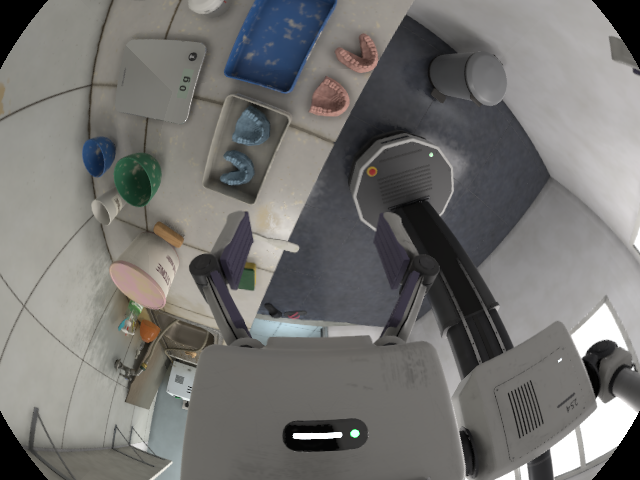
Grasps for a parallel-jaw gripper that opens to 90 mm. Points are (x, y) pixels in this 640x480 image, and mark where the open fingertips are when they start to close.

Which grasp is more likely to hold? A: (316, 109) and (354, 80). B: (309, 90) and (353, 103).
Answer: B

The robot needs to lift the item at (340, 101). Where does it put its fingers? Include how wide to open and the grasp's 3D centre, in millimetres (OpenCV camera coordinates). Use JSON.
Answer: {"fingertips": [[307, 96], [352, 105]], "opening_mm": 84, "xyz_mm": [19, -250, 337]}

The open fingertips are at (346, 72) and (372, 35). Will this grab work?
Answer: Yes

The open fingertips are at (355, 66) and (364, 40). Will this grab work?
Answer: No

